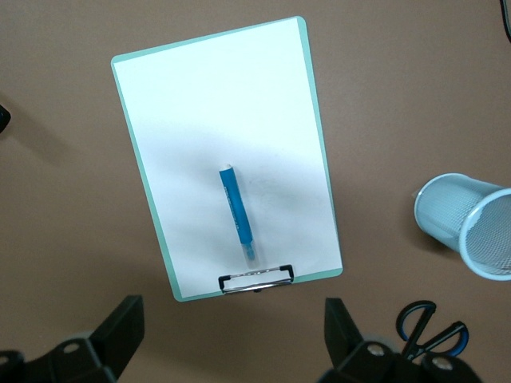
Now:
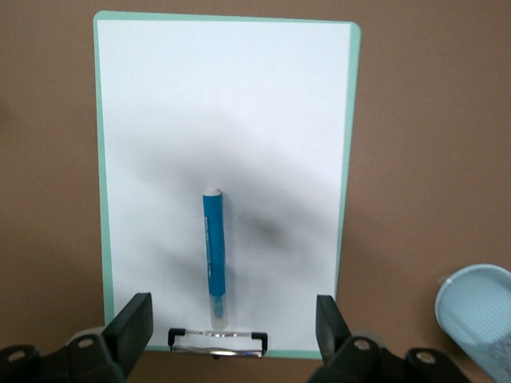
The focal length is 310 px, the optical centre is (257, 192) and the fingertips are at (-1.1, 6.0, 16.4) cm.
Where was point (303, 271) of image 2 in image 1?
[307, 211]
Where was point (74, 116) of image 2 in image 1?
[113, 136]
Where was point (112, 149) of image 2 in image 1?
[145, 154]
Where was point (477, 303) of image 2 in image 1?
[446, 205]
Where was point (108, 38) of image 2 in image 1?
[124, 75]
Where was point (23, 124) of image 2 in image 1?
[77, 151]
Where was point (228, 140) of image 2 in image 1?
[227, 126]
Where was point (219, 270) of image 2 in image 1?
[244, 223]
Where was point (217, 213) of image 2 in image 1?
[232, 182]
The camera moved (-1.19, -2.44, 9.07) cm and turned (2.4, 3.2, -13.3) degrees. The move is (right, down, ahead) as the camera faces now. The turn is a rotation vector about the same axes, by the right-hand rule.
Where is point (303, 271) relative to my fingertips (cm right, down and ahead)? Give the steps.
Same point in image 1: (307, 211)
Lens distortion: small
With the camera's turn undone = (307, 211) rotated by (-2.4, -3.2, 13.3) degrees = (283, 233)
Disparity in y = 233 - 271 = -38 px
Pixels from centre = 233 - 192 = 41 px
Depth = (focal length * move down - pixels from centre * move ahead) / disparity = (310 * (-2.44) - 41 * 9.07) / (-38) = (-756.4 - 371.87) / (-38) = -1128.27 / (-38) = 29.7 cm
Right of the camera = (x - centre x) * depth / focal length = (303 - 257) * 29.7 / 310 = 4.4 cm
Down from the camera = (y - centre y) * depth / focal length = (271 - 192) * 29.7 / 310 = 7.6 cm
From the fingertips = (right, down, depth) - fingertips = (4.4, 7.6, 29.7) - (-1.1, 6.0, 16.4) = (5.5, 1.6, 13.3) cm
Between the fingers? no
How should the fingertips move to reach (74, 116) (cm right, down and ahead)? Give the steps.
Same point in image 1: (113, 136)
Lens distortion: small
With the camera's turn undone = (113, 136) rotated by (-2.4, -3.2, 13.3) degrees = (109, 114)
Disparity in x = 109 - 74 = 35 px
Pixels from centre = 109 - 257 = -148 px
Depth = (focal length * move right - pixels from centre * move ahead) / disparity = (310 * (-1.19) - (-148) * 9.07) / 35 = (-368.9 - (-1342.36)) / 35 = 973.46 / 35 = 27.8 cm
Right of the camera ~ -16.6 cm
Down from the camera ~ -7.0 cm
From the fingertips = (right, down, depth) - fingertips = (-16.6, -7.0, 27.8) - (-1.1, 6.0, 16.4) = (-15.5, -13.0, 11.4) cm
Between the fingers? no
